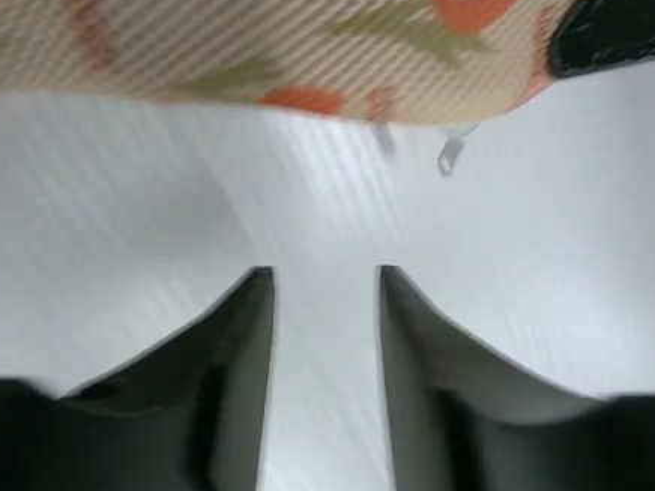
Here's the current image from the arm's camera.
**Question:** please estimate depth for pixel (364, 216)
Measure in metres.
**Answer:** 0.201 m

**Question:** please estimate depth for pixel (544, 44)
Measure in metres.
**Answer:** 0.161 m

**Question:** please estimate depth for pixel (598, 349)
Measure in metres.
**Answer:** 0.280 m

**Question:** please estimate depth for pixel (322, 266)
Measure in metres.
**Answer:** 0.200 m

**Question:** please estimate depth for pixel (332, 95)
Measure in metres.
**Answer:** 0.143 m

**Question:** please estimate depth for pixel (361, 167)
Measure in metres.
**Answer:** 0.194 m

